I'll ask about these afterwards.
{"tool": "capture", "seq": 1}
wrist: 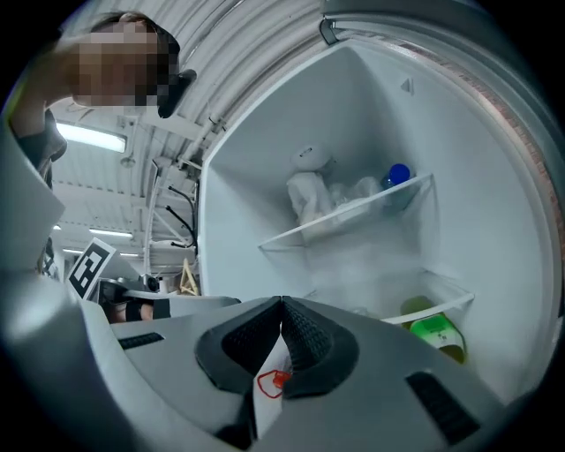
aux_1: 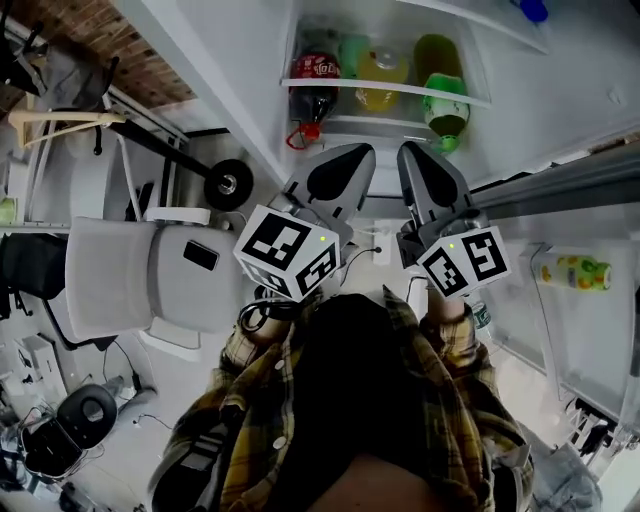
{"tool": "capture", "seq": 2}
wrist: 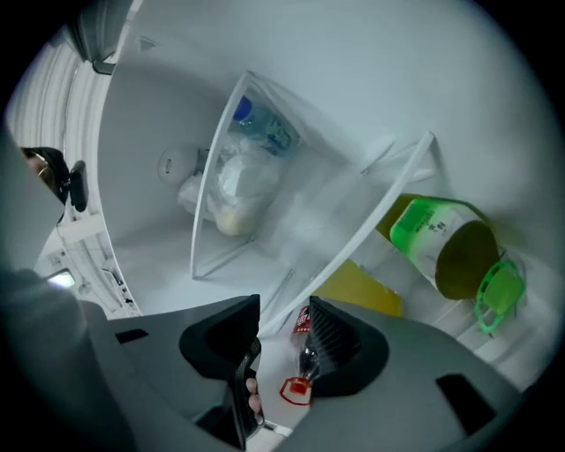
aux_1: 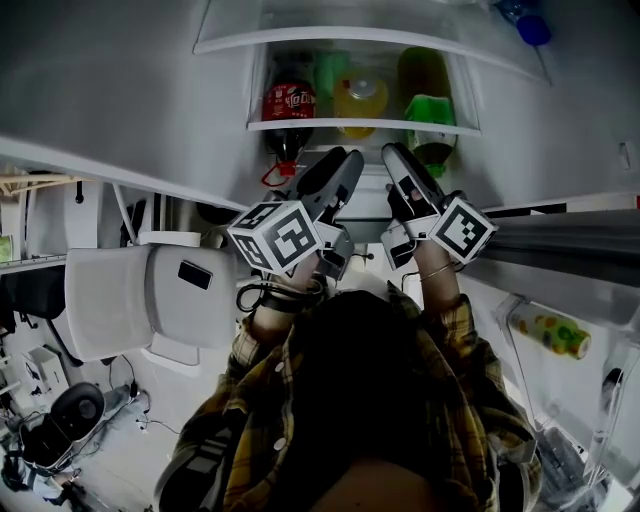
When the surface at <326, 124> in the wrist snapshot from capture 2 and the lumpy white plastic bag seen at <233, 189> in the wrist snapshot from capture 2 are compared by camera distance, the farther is the lumpy white plastic bag seen at <233, 189> in the wrist snapshot from capture 2.
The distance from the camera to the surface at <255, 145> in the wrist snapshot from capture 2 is 22.2 cm.
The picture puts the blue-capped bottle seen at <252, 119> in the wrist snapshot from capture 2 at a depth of 18.5 cm.
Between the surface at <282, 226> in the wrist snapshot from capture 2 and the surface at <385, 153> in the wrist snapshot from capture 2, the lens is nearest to the surface at <385, 153> in the wrist snapshot from capture 2.
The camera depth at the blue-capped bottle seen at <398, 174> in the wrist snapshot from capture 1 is 20.4 cm.
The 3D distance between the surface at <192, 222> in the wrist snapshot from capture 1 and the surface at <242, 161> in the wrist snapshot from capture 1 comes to 50.8 cm.
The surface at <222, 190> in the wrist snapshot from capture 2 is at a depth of 24.9 cm.
